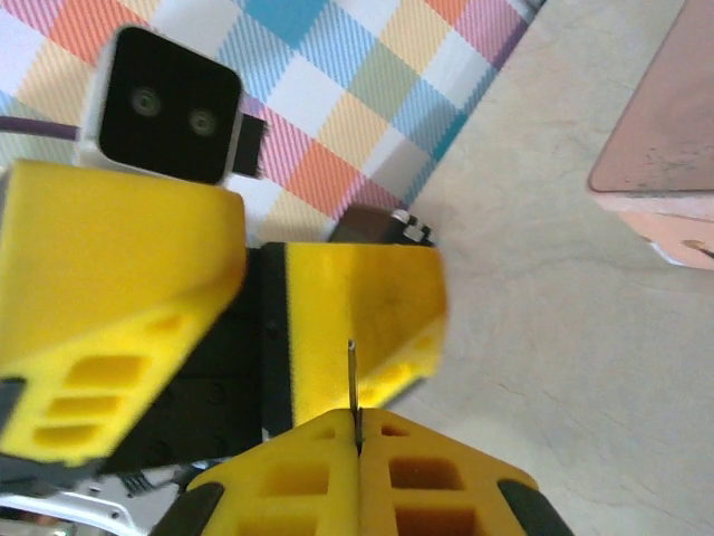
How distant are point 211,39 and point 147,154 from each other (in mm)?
547

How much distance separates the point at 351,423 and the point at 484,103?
62.7cm

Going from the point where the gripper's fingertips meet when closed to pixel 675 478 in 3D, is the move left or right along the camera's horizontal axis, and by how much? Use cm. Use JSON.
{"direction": "right", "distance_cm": 16.7}

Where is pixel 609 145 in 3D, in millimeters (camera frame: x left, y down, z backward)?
(-154, -74, -260)

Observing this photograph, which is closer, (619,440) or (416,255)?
(416,255)

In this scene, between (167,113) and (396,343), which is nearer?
(396,343)

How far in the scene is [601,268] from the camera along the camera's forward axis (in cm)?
32.5

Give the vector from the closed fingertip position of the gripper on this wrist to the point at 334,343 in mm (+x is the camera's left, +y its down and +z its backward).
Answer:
(6, -16, -21)

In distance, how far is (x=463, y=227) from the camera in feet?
1.669

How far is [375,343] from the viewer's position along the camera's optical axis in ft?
0.342

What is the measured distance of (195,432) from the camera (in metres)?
0.127

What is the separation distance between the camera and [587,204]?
14.48 inches

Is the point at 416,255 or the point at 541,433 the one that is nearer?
the point at 416,255

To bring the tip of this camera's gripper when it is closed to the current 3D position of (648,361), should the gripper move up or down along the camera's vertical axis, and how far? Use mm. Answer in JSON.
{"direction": "down", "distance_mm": 21}

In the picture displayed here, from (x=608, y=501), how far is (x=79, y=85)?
2.293 ft

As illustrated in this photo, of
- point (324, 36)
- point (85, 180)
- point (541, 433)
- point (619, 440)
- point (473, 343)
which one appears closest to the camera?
point (85, 180)

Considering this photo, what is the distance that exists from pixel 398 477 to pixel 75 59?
0.675 m

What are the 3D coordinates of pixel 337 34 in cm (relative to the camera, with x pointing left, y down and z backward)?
(2.1, -34.1, -63.2)

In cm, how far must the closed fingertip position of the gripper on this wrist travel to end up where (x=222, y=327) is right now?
6.5

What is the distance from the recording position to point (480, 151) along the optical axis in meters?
0.563

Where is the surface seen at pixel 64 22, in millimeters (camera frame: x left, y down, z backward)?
(359, -308, -542)

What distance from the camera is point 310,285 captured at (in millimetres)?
124

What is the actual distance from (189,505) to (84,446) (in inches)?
1.65

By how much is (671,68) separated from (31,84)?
26.47 inches

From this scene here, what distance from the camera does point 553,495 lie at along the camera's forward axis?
0.894 ft

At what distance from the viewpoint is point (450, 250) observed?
0.507m

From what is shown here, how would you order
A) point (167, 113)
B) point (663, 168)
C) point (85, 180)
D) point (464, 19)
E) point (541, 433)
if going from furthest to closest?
point (464, 19)
point (541, 433)
point (663, 168)
point (167, 113)
point (85, 180)
